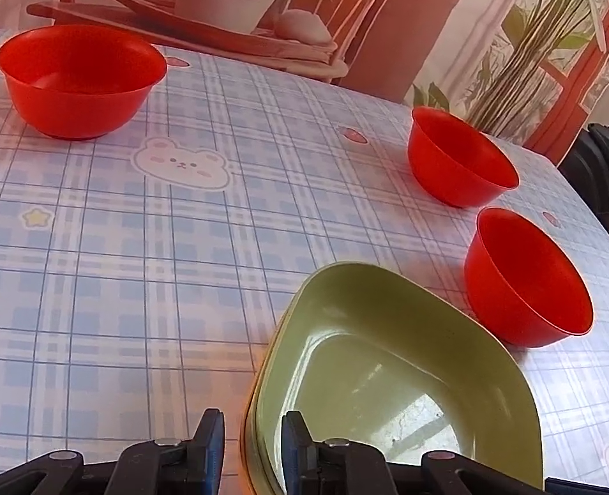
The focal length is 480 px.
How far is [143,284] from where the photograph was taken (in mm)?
215

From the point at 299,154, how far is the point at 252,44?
1.030 ft

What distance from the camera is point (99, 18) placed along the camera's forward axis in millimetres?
518

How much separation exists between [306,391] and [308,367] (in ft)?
0.04

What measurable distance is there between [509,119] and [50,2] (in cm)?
74.0

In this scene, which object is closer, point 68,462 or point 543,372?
point 68,462

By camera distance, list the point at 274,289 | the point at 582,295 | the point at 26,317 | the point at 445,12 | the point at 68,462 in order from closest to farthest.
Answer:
the point at 68,462 < the point at 26,317 < the point at 274,289 < the point at 582,295 < the point at 445,12

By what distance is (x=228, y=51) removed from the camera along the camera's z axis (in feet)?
1.94

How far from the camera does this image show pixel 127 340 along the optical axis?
7.52 inches

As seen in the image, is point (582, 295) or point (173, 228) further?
point (582, 295)

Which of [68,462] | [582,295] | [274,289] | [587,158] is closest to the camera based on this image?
[68,462]

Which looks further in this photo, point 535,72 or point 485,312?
point 535,72

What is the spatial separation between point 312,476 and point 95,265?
6.34 inches

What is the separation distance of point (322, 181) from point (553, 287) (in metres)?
0.19

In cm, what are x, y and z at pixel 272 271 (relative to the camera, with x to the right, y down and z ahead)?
(-1.7, 1.3, 25.7)

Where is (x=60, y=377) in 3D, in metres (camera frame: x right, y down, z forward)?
(-0.095, 0.049, 0.165)

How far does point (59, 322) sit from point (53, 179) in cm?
9.8

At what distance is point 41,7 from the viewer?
1.570 ft

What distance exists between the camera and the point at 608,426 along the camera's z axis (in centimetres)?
29.0

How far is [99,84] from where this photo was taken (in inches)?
11.91

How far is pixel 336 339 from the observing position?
217 millimetres

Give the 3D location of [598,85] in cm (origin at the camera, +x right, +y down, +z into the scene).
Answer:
(55.2, -31.4, 73.1)

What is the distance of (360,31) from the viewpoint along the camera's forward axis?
62.2 centimetres
